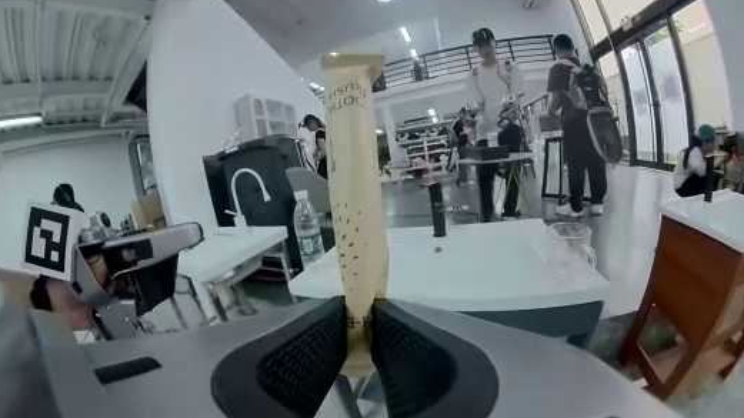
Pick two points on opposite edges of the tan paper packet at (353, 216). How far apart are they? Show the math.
Real span ≈ 2.5 cm
Edge pixels: (334, 217), (383, 215)
Span in the image = √((383 − 334)² + (217 − 215)²) = 49 px
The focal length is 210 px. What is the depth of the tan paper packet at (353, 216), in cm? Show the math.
Distance = focal length × real span / span in the image = 210 × 2.5 / 49 = 10.7 cm
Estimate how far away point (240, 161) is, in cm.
131.8
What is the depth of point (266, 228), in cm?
105.2
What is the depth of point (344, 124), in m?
0.103
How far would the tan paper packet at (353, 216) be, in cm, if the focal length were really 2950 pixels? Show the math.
Distance = focal length × real span / span in the image = 2950 × 2.5 / 49 = 150.5 cm
